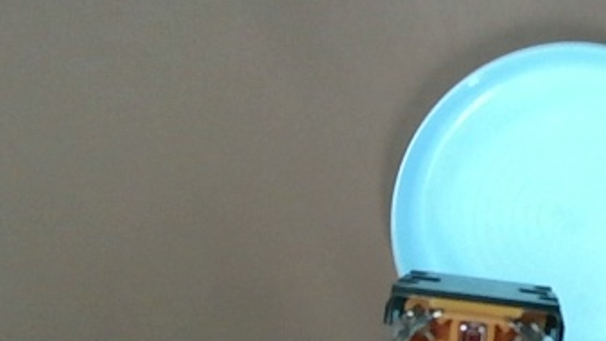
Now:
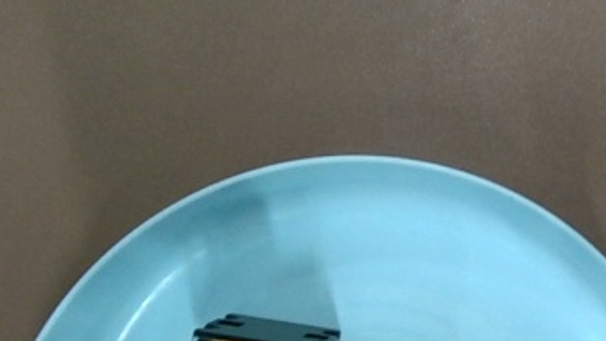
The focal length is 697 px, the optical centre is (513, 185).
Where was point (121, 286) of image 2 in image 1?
[420, 151]
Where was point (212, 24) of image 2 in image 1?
[418, 6]
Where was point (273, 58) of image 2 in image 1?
[455, 15]
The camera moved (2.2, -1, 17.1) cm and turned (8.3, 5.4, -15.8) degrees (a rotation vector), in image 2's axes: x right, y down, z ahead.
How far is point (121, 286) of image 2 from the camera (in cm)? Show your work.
Same point in image 1: (420, 151)
Lens distortion: small
With the camera's turn undone = (420, 151) rotated by (-8.3, -5.4, 15.8) degrees = (352, 218)
Parallax in x = 352 - 121 = 231 px
Pixels from centre = 352 - 513 = -161 px
Depth = (focal length * move right - pixels from centre * move ahead) / parallax = (697 * 2.2 - (-161) * 17.1) / 231 = (1533.4 - (-2753.1)) / 231 = 4286.5 / 231 = 18.6 cm
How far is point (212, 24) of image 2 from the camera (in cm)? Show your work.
Same point in image 1: (418, 6)
Lens distortion: small
With the camera's turn undone = (418, 6) rotated by (-8.3, -5.4, 15.8) degrees = (393, 80)
Parallax in x = 393 - 212 = 181 px
Pixels from centre = 393 - 513 = -120 px
Depth = (focal length * move right - pixels from centre * move ahead) / parallax = (697 * 2.2 - (-120) * 17.1) / 181 = (1533.4 - (-2052)) / 181 = 3585.4 / 181 = 19.8 cm
